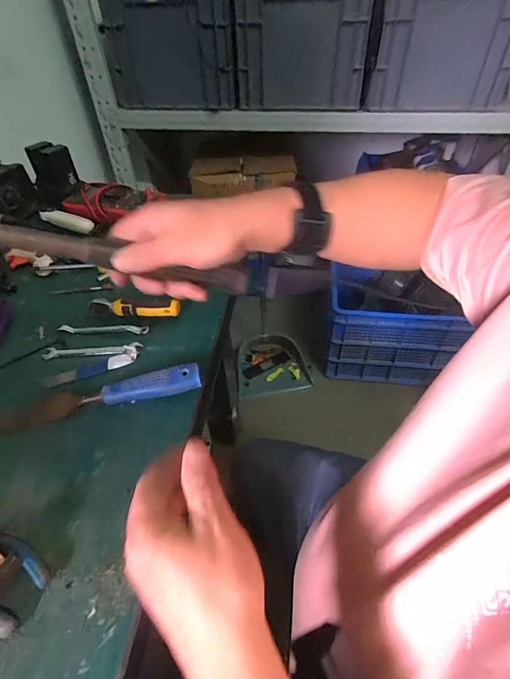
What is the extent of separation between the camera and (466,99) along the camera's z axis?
48.83 inches

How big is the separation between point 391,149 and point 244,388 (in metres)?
1.377

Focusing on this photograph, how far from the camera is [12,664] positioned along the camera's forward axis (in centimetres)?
26.1

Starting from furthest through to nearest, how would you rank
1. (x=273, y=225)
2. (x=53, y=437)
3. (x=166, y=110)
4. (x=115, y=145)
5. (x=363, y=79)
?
(x=115, y=145), (x=166, y=110), (x=363, y=79), (x=53, y=437), (x=273, y=225)

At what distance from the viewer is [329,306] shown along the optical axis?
54.85 inches

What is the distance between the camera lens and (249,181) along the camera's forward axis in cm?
146.4

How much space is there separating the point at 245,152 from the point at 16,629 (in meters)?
1.608

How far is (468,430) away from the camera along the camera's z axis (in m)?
0.252

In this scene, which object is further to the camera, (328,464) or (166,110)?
(166,110)

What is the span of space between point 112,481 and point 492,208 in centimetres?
39.8

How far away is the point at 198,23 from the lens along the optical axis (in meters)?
1.154

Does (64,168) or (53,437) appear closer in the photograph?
(53,437)

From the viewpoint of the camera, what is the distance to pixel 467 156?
5.533 ft

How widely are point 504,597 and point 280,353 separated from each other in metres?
1.339

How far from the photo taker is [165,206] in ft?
0.935

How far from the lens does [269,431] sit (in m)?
1.273

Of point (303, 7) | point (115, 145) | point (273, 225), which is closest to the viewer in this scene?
point (273, 225)

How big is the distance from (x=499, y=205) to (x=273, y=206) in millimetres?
173

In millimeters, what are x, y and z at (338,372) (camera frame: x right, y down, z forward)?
(317, 127, 1420)

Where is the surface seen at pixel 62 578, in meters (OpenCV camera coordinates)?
(-0.152, 0.189, 0.295)

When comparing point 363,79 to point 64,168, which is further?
point 363,79

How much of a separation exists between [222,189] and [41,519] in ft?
4.533

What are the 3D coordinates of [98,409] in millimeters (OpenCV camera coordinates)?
(-166, 74, 397)
